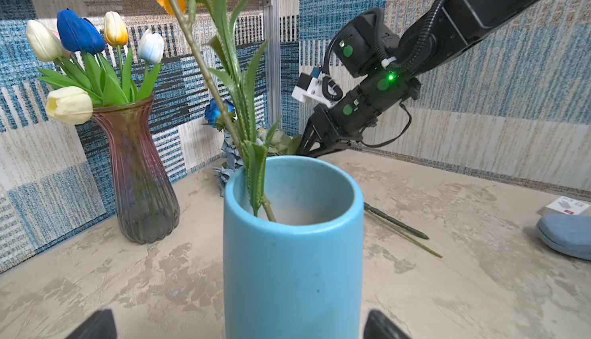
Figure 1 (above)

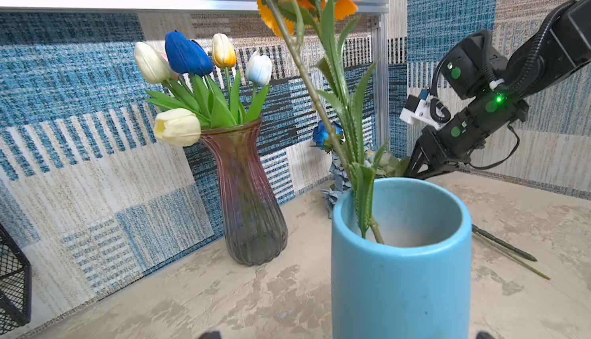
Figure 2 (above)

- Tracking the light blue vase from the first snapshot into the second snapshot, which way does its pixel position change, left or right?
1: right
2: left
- 1
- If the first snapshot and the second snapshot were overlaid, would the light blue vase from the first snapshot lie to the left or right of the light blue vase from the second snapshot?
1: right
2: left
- 2
